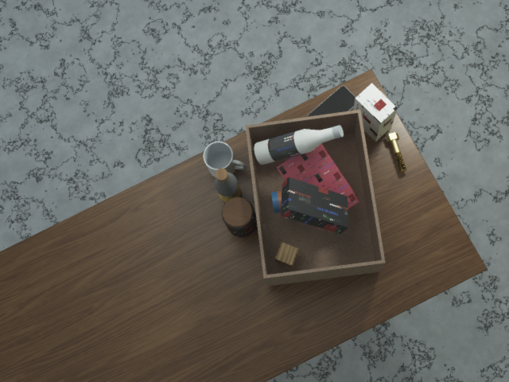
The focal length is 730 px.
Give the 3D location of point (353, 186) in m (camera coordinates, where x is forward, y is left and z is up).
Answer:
(2.005, -0.272, 0.012)

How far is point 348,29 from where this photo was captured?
9.328ft

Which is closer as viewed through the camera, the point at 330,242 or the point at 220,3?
the point at 330,242

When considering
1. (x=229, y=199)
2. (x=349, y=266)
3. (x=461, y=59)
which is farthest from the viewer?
(x=461, y=59)

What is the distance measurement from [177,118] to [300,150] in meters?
1.06

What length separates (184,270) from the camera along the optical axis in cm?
199.0

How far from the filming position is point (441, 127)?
8.927ft

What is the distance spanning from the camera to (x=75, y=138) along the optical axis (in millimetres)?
2825

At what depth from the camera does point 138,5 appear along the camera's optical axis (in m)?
2.94

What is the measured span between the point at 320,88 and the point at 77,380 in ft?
4.69

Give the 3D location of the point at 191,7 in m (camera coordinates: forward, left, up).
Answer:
(2.919, 0.253, 0.732)

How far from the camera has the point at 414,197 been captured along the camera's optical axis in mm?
1988

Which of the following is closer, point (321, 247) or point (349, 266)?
point (349, 266)

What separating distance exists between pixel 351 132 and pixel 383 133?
9.0 centimetres

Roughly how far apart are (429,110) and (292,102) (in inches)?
20.25

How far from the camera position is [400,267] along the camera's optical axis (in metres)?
1.95

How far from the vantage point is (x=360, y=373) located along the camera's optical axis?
8.316 ft
